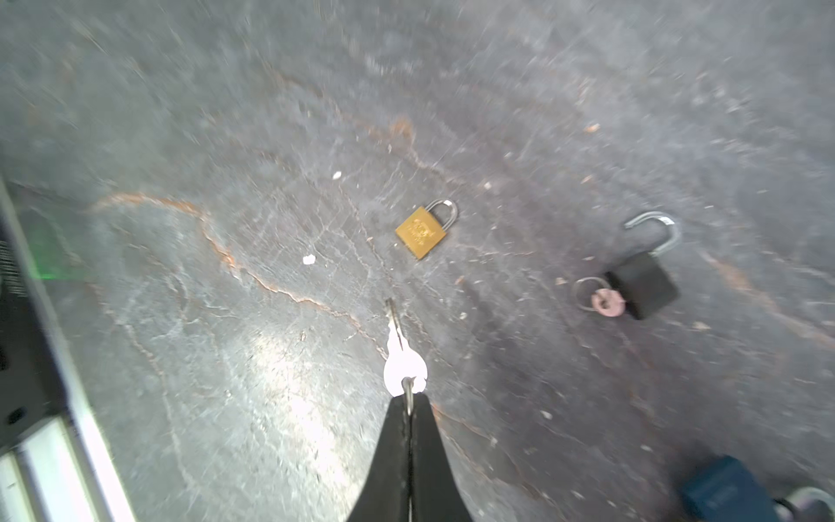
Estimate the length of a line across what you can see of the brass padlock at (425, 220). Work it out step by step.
Real span ≈ 2.5 cm
Edge pixels: (416, 210), (442, 238)
Apparent span = √((442 - 416)² + (238 - 210)²) = 38 px
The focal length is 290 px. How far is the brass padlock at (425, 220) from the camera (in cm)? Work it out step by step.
Distance from the camera = focal length · real span / apparent span = 290 · 2.5 / 38 = 19.1 cm
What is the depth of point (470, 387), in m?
0.178
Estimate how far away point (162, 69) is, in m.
0.234
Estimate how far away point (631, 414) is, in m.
0.174
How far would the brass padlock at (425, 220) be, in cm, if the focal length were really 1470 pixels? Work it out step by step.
Distance from the camera = focal length · real span / apparent span = 1470 · 2.5 / 38 = 96.7 cm
